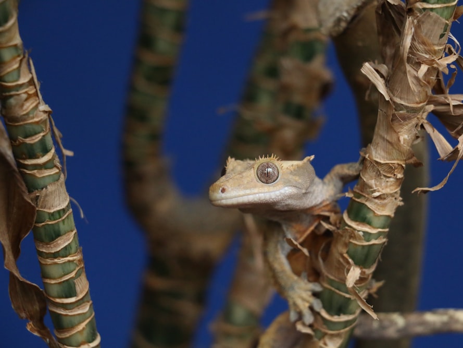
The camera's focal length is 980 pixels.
farther from viewpoint the crested gecko vs the spot at (40,166) ... The crested gecko.
range to the spot at (388,165) ... 0.28 m.
the spot at (418,104) z distance from camera ... 0.27 m.
the spot at (16,132) camera depth ... 0.27 m.
